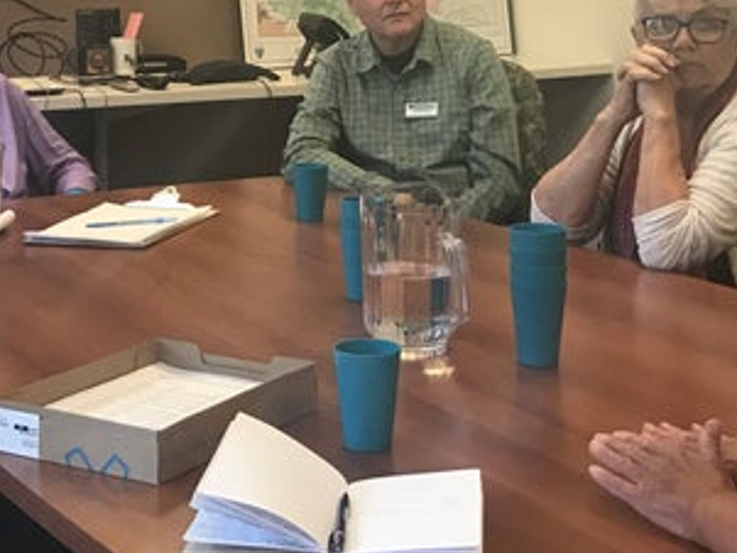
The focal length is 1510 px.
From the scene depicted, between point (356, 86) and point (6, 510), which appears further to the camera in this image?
point (356, 86)

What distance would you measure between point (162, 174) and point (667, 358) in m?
3.45

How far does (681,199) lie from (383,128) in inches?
53.8

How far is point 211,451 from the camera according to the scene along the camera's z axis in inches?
56.4

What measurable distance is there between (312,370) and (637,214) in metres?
1.02

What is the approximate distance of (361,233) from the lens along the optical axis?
2036mm

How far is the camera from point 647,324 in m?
1.94

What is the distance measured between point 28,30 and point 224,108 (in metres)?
0.68

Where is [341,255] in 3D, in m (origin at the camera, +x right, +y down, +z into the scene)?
(-0.04, -0.03, 2.43)

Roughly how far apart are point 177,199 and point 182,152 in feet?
6.95

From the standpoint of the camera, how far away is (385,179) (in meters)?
3.44

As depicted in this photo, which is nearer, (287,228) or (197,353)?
(197,353)

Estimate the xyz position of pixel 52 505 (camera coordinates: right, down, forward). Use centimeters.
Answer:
(-28, 20, 134)

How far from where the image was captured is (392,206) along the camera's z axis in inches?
72.1

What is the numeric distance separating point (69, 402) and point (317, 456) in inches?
11.7

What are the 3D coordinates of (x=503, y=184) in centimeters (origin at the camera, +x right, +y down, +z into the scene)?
(31, -21, 353)

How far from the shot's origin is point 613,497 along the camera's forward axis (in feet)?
4.31

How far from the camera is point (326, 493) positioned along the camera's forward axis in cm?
129

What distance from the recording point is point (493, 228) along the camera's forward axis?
2.68 meters

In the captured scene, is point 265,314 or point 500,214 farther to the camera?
point 500,214

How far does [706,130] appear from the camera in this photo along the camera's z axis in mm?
2560

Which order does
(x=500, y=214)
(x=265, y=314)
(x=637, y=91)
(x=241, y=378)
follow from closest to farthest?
(x=241, y=378) < (x=265, y=314) < (x=637, y=91) < (x=500, y=214)

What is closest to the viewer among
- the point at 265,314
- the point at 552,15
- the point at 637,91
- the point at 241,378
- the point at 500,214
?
the point at 241,378
